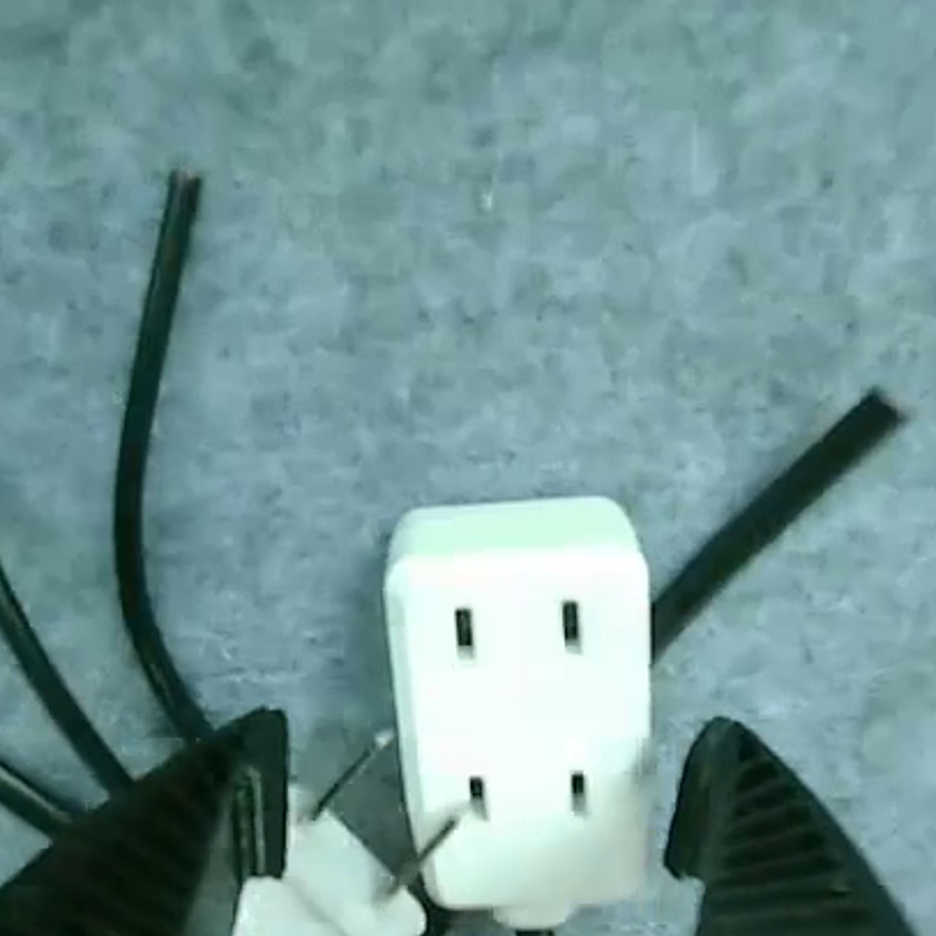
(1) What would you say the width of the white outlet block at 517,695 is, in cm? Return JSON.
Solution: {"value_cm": 3.2}
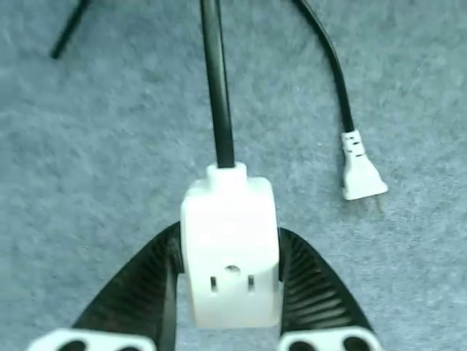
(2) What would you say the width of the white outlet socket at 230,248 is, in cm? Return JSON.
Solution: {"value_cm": 3.2}
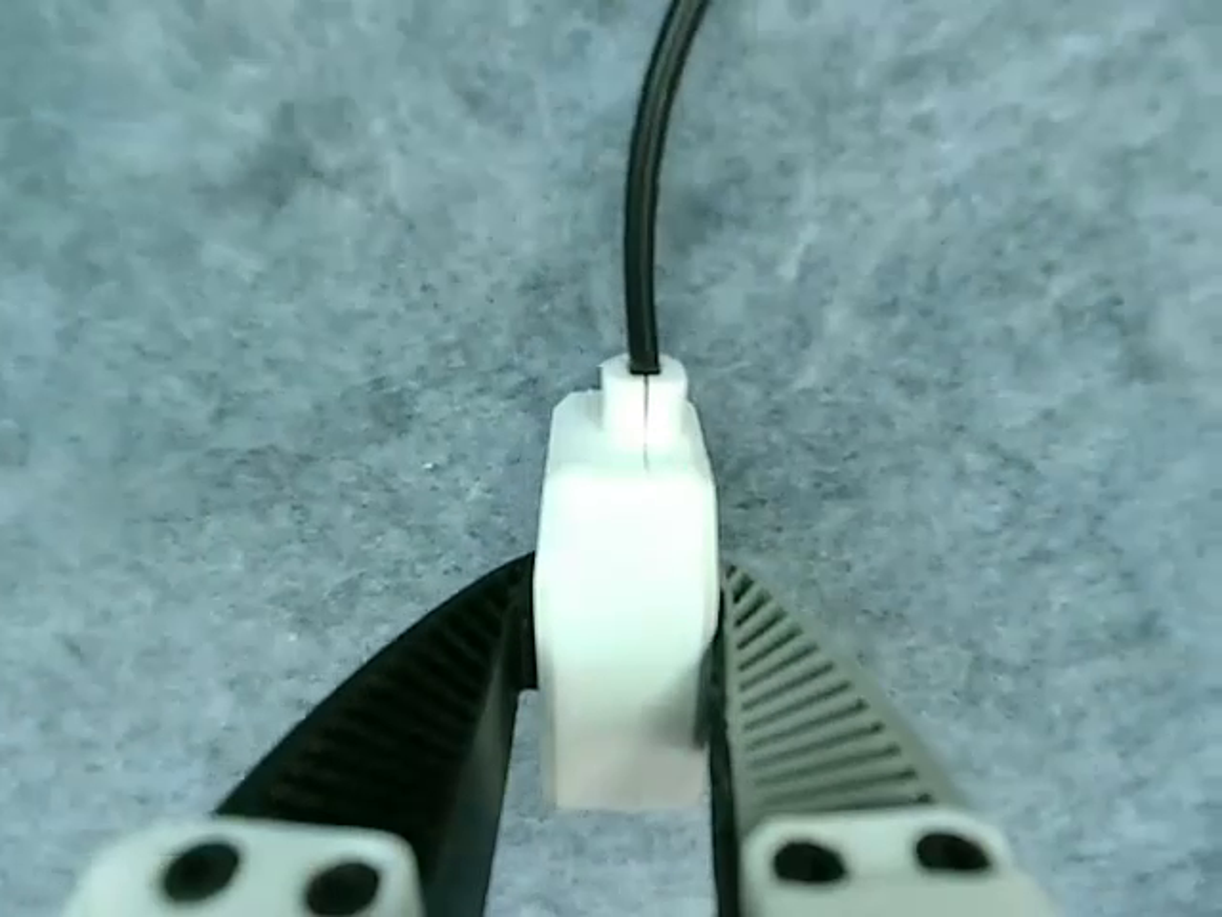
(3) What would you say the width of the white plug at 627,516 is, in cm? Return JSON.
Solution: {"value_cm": 2.2}
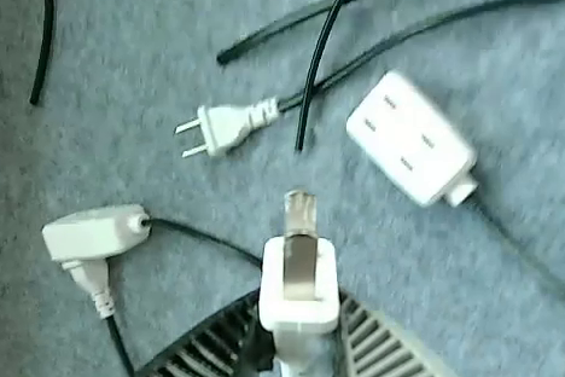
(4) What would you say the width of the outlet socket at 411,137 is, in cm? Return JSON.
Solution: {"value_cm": 3.2}
